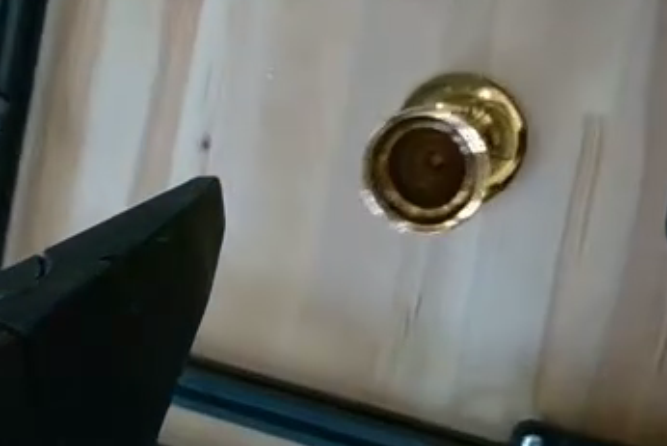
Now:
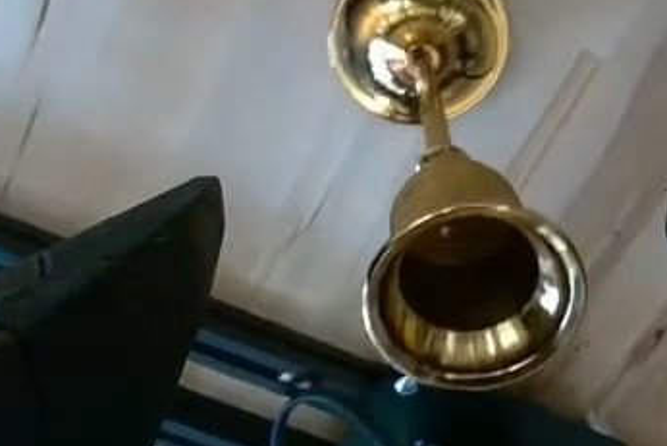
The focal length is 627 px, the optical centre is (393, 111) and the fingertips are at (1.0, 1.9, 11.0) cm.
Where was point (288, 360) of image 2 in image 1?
[416, 439]
